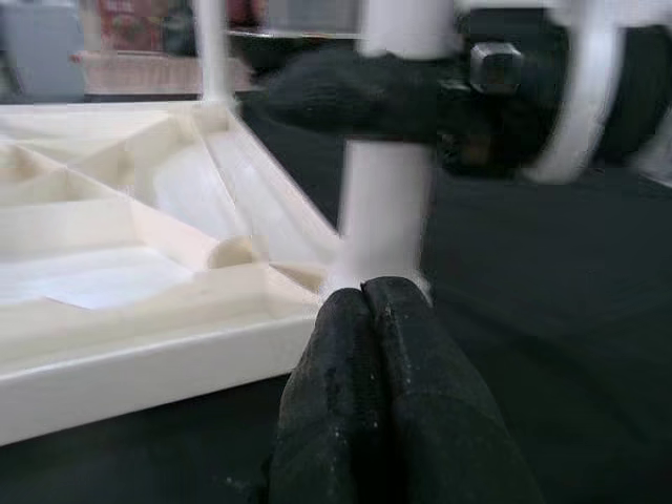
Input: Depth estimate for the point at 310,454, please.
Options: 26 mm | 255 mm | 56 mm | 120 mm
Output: 56 mm
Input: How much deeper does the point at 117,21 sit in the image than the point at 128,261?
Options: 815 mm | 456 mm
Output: 815 mm
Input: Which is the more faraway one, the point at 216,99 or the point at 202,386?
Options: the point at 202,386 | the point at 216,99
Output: the point at 216,99
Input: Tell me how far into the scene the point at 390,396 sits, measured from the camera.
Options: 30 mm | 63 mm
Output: 63 mm
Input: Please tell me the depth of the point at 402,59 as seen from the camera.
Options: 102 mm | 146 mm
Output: 146 mm
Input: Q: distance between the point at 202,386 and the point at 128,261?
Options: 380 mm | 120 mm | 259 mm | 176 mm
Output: 120 mm
